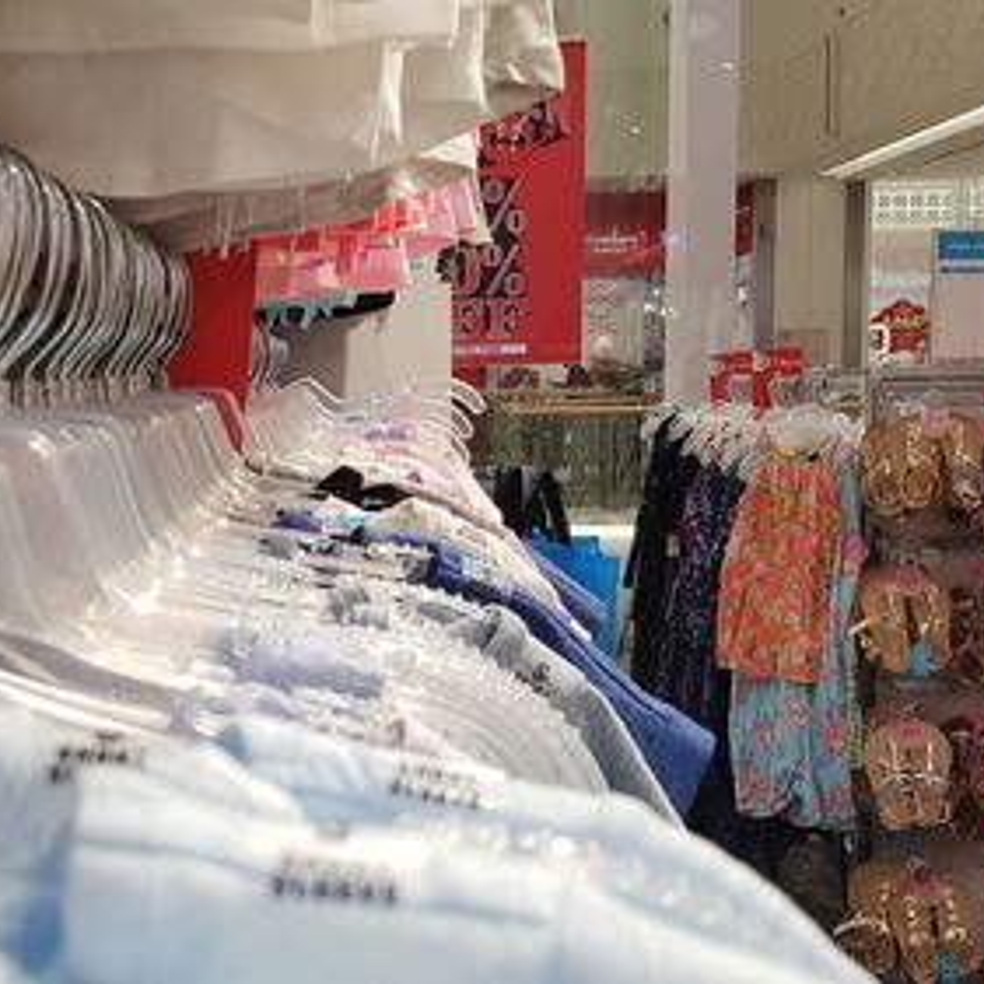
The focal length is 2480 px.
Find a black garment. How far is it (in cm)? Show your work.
Pixel: (656, 544)
Edges: (639, 681), (670, 421)
Size in pixels = √((670 − 639)² + (681 − 421)²) = 262 px
Physical size ≈ 40.9 cm
Depth = focal length × physical size / size in pixels = 2480 × 40.9 / 262 = 387.1 cm
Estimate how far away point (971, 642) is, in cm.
310.7
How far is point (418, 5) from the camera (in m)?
1.767
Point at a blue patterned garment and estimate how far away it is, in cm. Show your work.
Pixel: (803, 719)
Edges: (782, 817), (856, 470)
Size in pixels = √((856 − 782)² + (817 − 470)²) = 355 px
Physical size ≈ 47.2 cm
Depth = focal length × physical size / size in pixels = 2480 × 47.2 / 355 = 329.7 cm
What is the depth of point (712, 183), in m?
4.836
